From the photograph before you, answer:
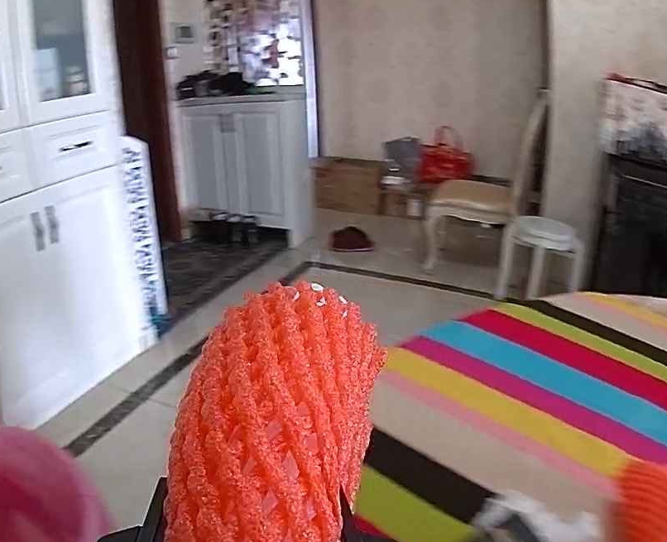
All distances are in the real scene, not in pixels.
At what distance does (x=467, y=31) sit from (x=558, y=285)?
2.183 m

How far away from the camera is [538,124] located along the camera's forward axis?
2465 mm

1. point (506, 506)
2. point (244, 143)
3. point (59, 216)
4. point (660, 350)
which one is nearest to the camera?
point (506, 506)

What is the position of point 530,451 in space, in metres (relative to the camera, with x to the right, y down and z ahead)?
(0.177, 0.147, 0.405)

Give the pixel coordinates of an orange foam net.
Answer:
(266,501)

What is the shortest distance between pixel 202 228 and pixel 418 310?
5.549 feet

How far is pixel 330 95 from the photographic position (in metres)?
4.206

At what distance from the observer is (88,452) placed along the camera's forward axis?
4.666 feet

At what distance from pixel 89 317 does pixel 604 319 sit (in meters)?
1.656

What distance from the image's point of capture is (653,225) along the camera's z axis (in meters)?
2.059

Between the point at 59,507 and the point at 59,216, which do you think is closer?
the point at 59,507

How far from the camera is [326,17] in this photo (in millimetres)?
3965

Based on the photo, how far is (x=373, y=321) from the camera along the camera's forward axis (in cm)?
233.7

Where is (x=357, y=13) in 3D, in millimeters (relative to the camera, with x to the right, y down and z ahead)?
(278, -2142, 3860)

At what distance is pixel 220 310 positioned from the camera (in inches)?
94.74

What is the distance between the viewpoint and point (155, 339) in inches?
83.52

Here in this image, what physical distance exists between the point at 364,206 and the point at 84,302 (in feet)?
9.011

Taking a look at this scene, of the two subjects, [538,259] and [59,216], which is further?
[538,259]
